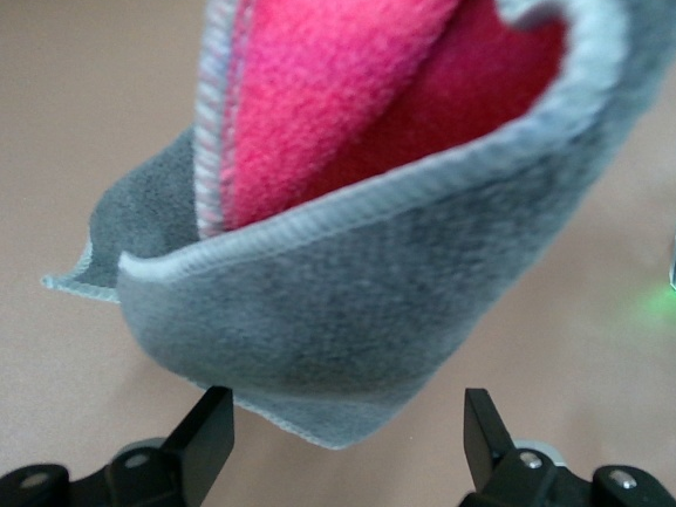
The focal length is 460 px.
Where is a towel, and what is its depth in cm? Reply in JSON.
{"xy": [387, 261], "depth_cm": 8.5}
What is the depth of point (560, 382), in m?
0.52
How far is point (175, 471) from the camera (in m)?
0.11
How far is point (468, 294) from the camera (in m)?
0.09
